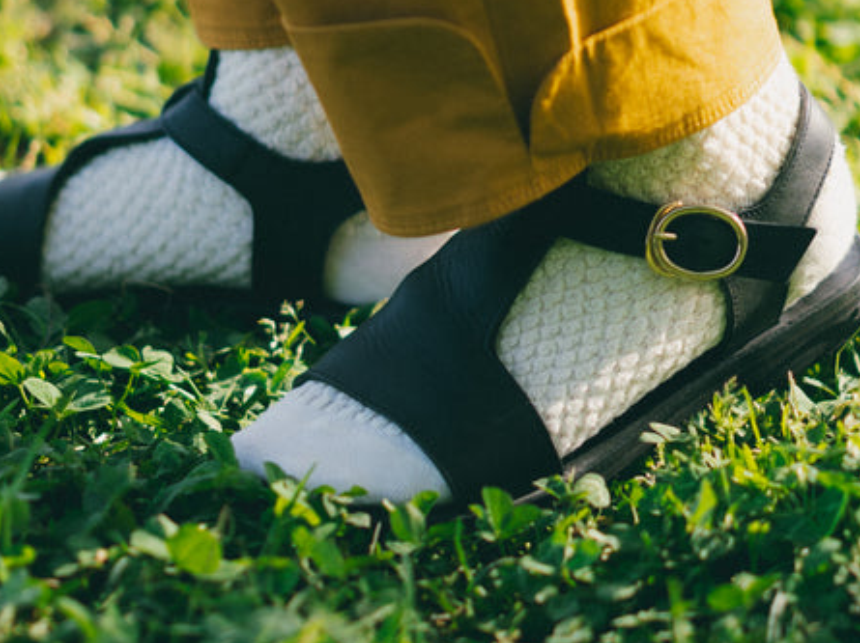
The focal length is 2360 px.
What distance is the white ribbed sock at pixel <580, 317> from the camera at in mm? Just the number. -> 814
